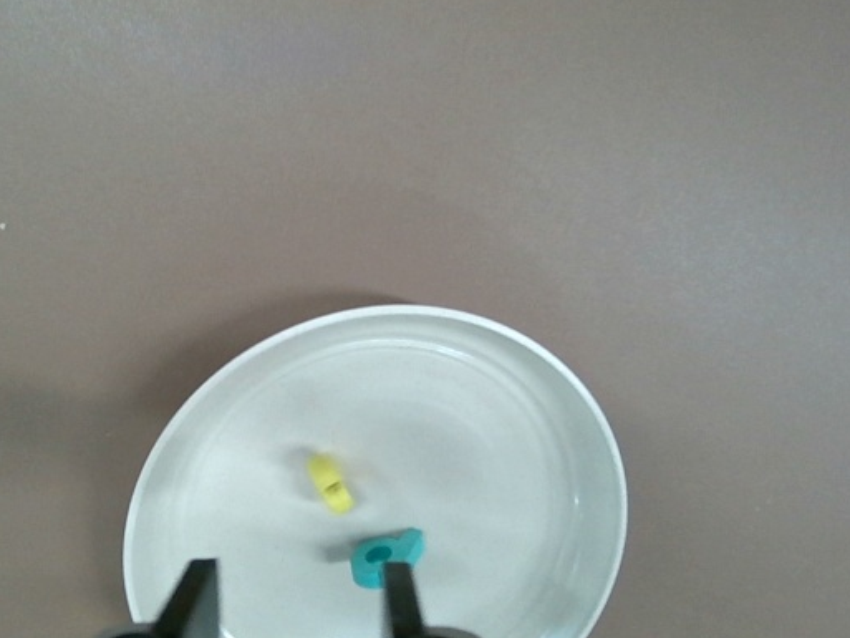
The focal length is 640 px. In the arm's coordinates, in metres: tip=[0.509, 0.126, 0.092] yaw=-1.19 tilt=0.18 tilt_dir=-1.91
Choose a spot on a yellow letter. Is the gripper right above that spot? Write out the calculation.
Yellow letter: pixel (330, 481)
Where the gripper would land: (282, 461)
Gap right in the image: about 0.018 m
Gap up in the image: about -0.008 m
Image right, in the arm's axes = (cos(yaw), sin(yaw)) = (cos(-1.19), sin(-1.19)) = (0.372, -0.928)
Image up, in the arm's axes = (-sin(yaw), cos(yaw)) = (0.928, 0.372)
Move = gap right * image right + gap up * image up = 0.018 * (0.372, -0.928) + (-0.008) * (0.928, 0.372) = (-0.001, -0.020) m
Target = tip + move = (0.509, 0.126) + (-0.001, -0.020) = (0.508, 0.106) m
Distance to move = sqrt((-0.001)^2 + (-0.020)^2) = 0.02002 m
Lined up (within 0.02 m)? 0.02002 >= 0.02, so no
